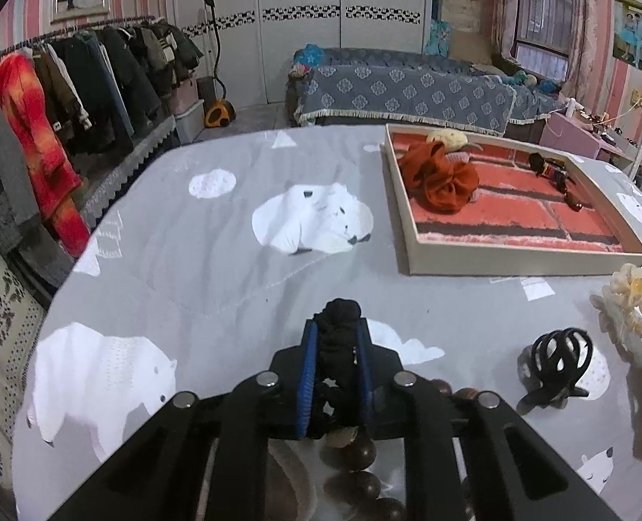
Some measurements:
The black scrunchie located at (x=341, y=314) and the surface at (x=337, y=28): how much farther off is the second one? ~221.8 centimeters
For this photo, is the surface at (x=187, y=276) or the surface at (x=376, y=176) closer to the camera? The surface at (x=187, y=276)
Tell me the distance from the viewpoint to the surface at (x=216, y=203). ~27.2 centimeters
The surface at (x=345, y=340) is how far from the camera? ~10.6 centimeters
